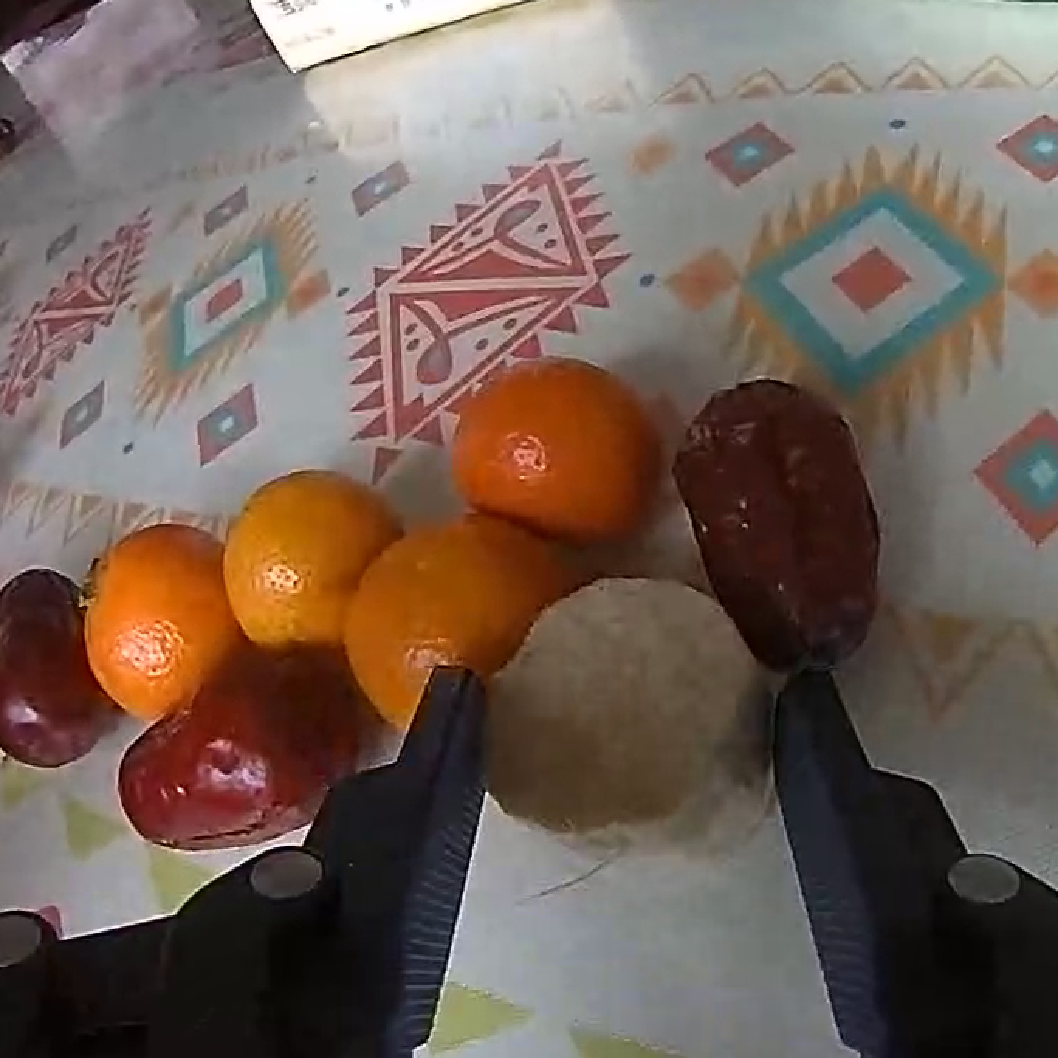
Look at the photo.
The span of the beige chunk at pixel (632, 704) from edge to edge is 3.3 centimetres.
